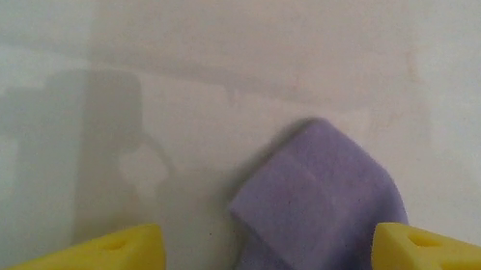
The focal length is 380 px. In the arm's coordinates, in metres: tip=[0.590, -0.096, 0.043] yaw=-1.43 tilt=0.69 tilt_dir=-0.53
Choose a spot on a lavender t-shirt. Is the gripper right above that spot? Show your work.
Lavender t-shirt: pixel (325, 203)
Going straight down, the gripper lands at: (252, 233)
Error right in the picture ≈ 0.022 m
Error up in the picture ≈ 0.007 m
Picture right, in the arm's axes = (cos(yaw), sin(yaw)) = (cos(-1.43), sin(-1.43)) = (0.140, -0.990)
Picture up, in the arm's axes = (-sin(yaw), cos(yaw)) = (0.990, 0.140)
Move = error right · picture right + error up · picture up = 0.022 · (0.140, -0.990) + 0.007 · (0.990, 0.140) = (0.010, -0.021) m
New position = tip + move = (0.590, -0.096) + (0.010, -0.021) = (0.600, -0.117) m
Length of the move = √(0.010² + (-0.021)²) = 0.023 m
Lined up (within 0.02 m)? 0.023 ≥ 0.02, so no
